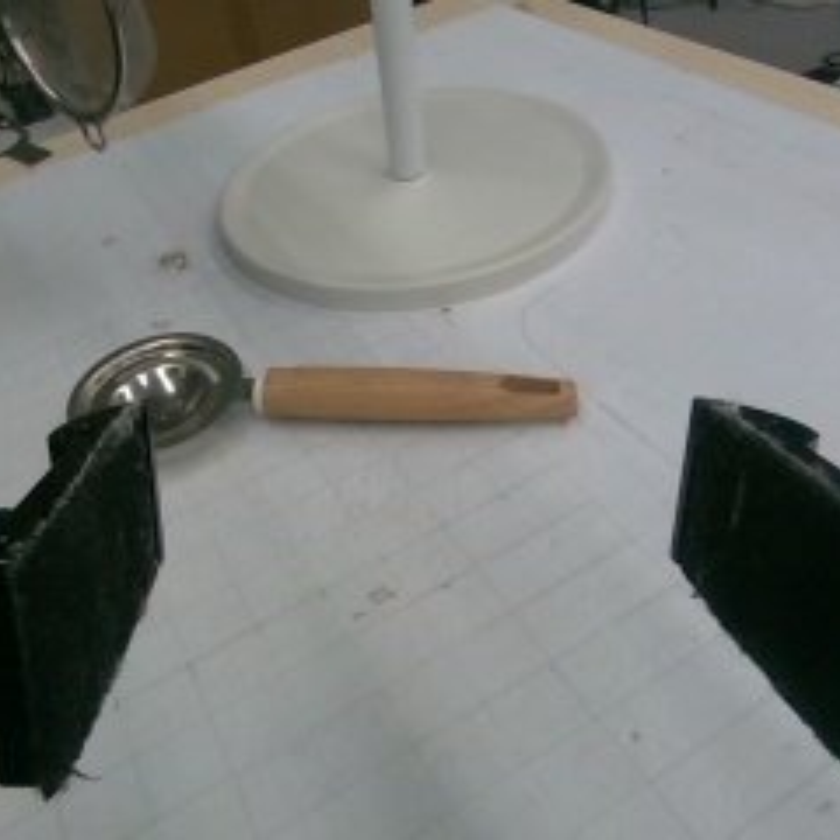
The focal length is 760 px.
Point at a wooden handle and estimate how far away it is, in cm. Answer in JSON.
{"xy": [393, 393], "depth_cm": 28.6}
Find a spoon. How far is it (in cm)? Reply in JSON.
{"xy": [173, 372], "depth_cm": 32.7}
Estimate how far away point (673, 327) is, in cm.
31.2
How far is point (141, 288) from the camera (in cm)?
39.6
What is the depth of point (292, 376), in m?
0.30
